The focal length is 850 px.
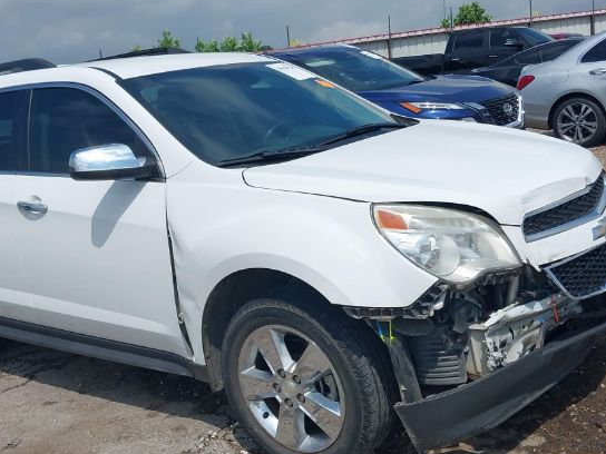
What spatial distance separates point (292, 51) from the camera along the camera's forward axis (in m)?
10.6

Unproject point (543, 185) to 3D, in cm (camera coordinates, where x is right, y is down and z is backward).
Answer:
(99, -17, -352)

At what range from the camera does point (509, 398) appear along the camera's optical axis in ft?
11.0

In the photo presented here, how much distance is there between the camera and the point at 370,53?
33.7ft

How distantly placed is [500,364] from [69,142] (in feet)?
8.29

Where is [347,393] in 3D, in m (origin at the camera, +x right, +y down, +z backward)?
(0.18, 0.67, -3.39)

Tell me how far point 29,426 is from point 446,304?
2.67 meters

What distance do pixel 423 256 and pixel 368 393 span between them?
1.96ft

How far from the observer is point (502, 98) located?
28.9ft

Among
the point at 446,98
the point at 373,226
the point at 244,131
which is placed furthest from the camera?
the point at 446,98

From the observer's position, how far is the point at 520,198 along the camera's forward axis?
11.1ft

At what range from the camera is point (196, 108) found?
4.26 meters

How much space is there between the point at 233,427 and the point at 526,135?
2137 millimetres

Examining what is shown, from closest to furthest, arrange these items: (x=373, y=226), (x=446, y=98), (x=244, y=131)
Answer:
(x=373, y=226) → (x=244, y=131) → (x=446, y=98)

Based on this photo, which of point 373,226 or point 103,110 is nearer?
point 373,226

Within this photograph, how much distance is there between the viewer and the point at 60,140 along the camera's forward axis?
14.9ft

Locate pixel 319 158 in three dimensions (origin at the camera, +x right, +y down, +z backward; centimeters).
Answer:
(7, -31, -388)

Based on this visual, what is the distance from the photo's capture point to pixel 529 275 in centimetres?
336

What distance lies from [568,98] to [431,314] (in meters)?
8.42

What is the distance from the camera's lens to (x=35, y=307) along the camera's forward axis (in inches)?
184

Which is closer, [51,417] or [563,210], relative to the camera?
[563,210]

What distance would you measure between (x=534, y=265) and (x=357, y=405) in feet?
2.91
